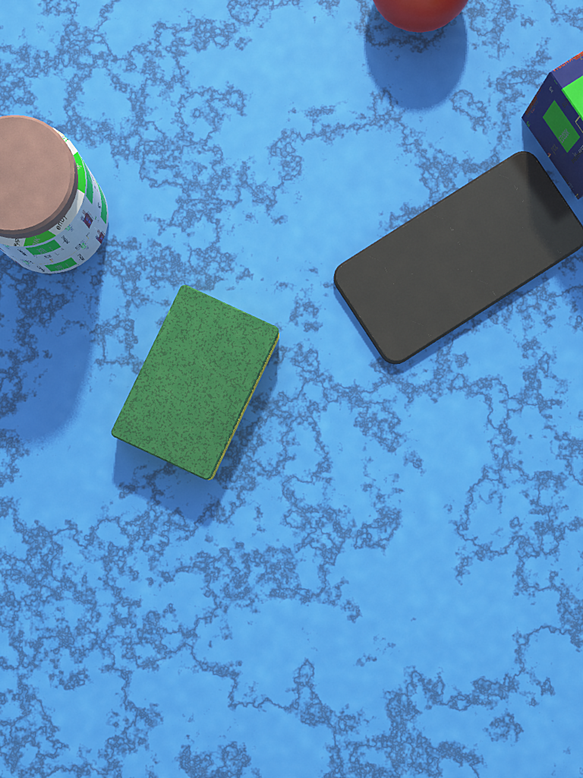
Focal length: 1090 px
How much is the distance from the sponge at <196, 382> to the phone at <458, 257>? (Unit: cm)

19.4cm

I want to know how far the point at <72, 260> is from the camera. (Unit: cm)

70.8cm

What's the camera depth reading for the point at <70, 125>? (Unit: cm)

74.1cm

